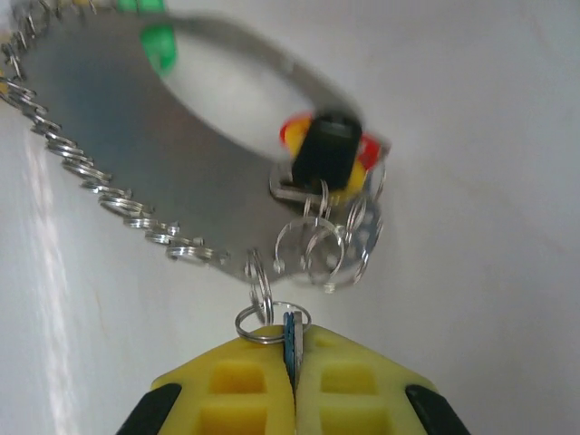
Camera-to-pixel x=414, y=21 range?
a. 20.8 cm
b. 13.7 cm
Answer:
a.
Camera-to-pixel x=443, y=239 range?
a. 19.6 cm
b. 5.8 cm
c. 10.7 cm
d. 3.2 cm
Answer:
a.
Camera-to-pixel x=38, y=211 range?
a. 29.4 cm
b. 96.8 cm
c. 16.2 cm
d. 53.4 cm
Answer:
c.
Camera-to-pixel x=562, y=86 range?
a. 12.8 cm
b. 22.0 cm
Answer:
b.
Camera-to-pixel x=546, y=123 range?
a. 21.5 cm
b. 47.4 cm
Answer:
a.
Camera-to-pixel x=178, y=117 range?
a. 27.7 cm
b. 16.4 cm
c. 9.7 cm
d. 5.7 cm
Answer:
b.
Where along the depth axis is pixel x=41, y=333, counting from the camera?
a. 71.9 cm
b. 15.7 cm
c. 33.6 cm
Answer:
b.
